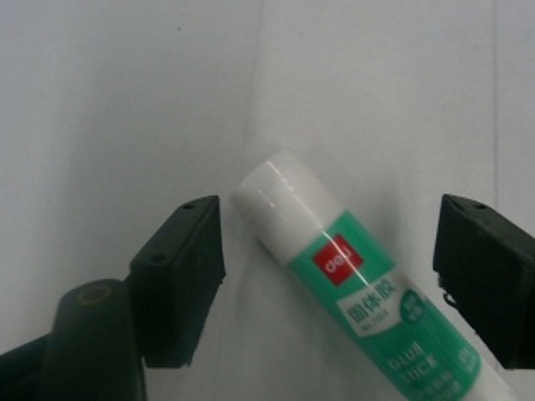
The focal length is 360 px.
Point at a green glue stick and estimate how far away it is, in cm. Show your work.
Pixel: (308, 229)
Opposite edges: (341, 323), (397, 271)
Span in the image = sqrt((397 - 341)**2 + (323 - 271)**2) = 76 px
True span ~ 2.1 cm
Distance = focal length * true span / span in the image = 360 * 2.1 / 76 = 9.9 cm
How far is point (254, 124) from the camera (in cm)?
12.6
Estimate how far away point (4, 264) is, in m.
0.113
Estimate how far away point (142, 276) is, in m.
0.065
